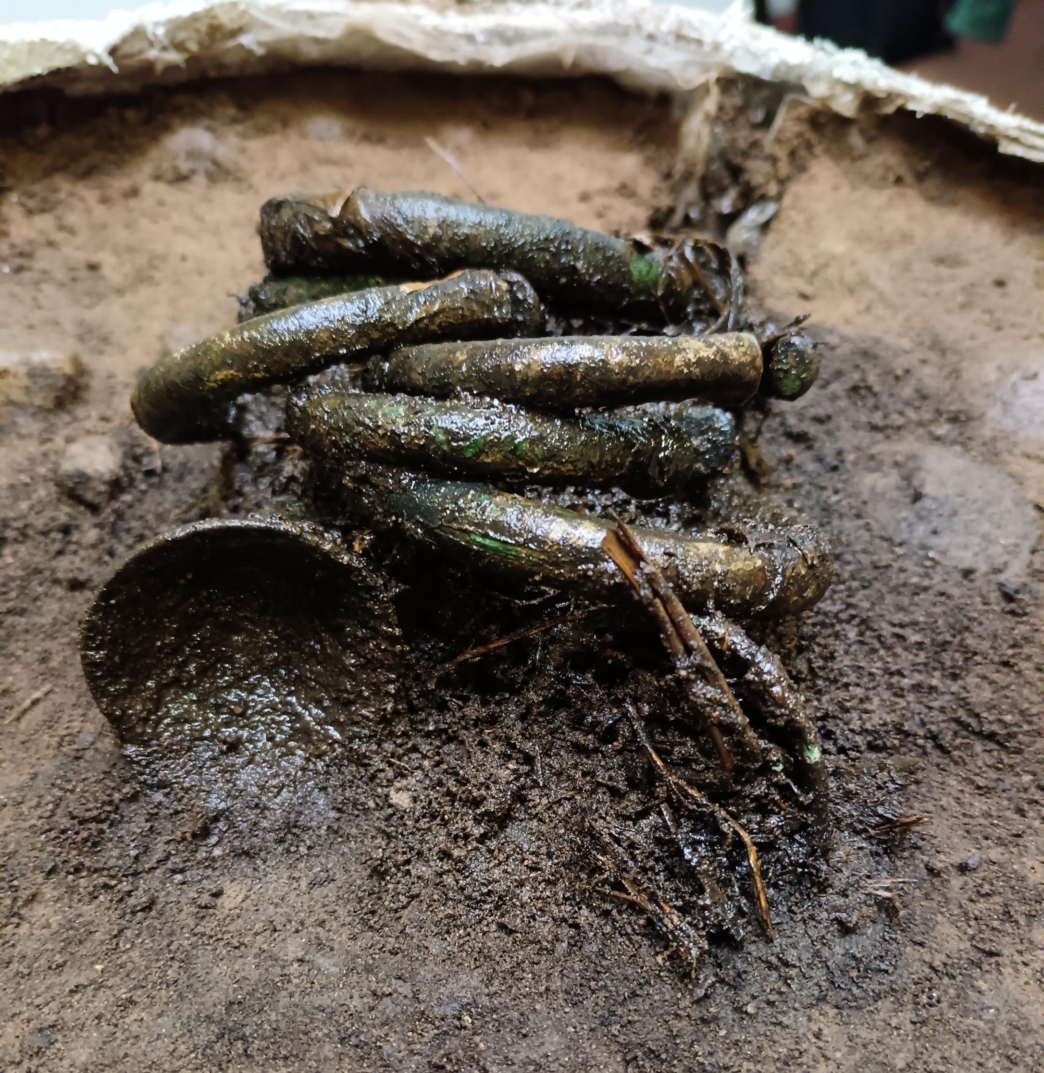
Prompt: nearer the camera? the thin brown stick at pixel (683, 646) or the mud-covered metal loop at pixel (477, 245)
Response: the thin brown stick

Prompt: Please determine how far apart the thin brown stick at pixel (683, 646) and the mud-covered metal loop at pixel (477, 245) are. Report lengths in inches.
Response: 3 in

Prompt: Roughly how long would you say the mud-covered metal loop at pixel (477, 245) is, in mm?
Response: 76 mm

